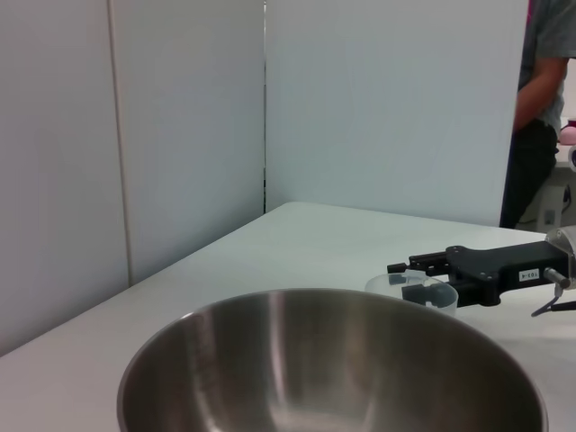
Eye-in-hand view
Which has more distance from the camera: the bowl @ (334, 369) or the spot at pixel (487, 265)? It would be the spot at pixel (487, 265).
Please tell me the depth of the cup @ (412, 289) as seen from the camera. I'd estimate 46.5 cm.
Please give distance of the spot at pixel (463, 97) from the cup @ (412, 289). ~44.6 cm
How far away does the spot at pixel (436, 347) sit from the point where this was shot? Maybe 35.3 cm.
Tell me how far it is between the bowl @ (334, 369) and the spot at pixel (487, 265). I get 18.5 cm.
